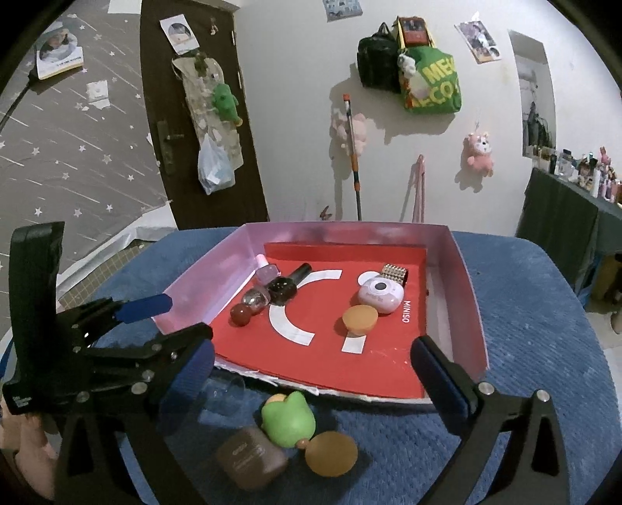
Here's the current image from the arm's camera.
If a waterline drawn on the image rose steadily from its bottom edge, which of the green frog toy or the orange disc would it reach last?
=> The orange disc
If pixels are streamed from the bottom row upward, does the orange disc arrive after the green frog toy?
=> Yes
